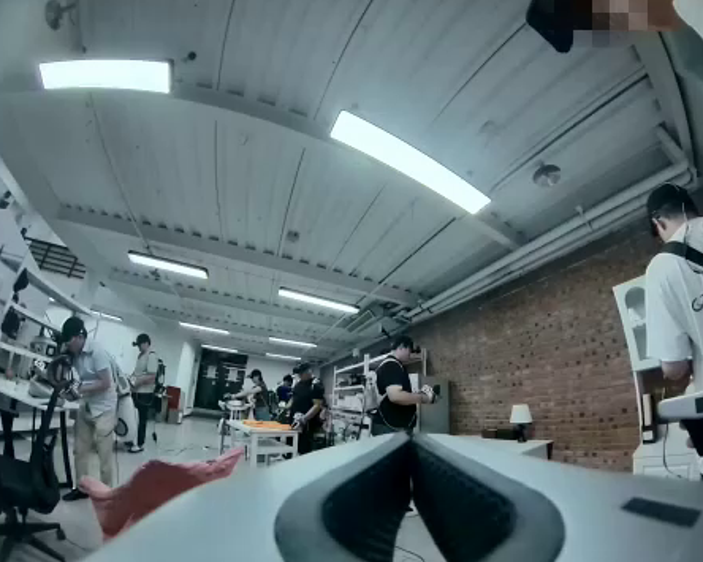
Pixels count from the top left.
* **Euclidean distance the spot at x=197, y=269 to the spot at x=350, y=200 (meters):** 2.21
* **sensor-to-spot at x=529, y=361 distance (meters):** 1.90
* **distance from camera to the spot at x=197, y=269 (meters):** 3.00
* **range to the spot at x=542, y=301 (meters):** 1.96
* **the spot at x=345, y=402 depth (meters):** 4.43
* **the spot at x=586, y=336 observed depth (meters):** 1.42
